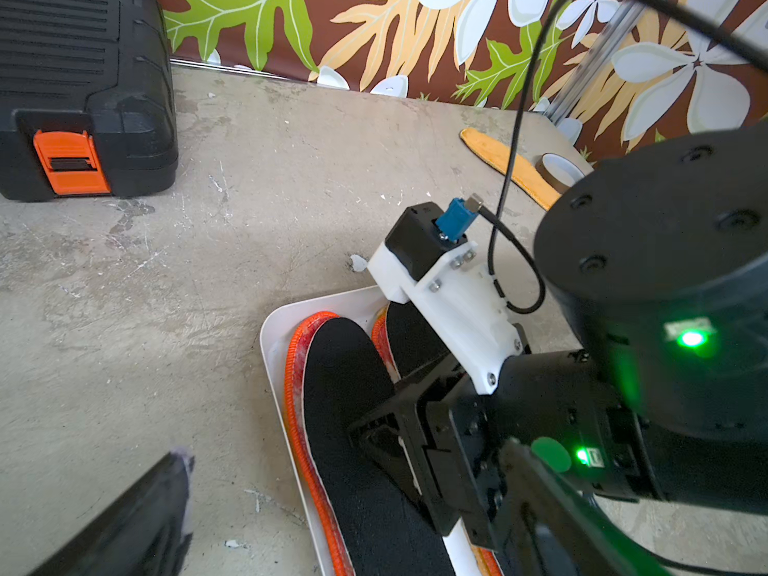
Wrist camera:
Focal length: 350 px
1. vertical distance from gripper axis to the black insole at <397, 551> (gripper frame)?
Down by 14.9 centimeters.
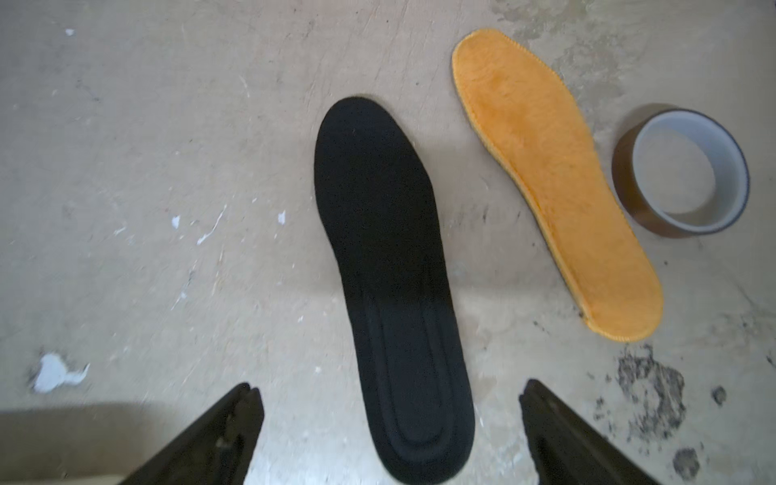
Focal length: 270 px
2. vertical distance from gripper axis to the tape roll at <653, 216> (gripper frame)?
Up by 1.8 centimeters.
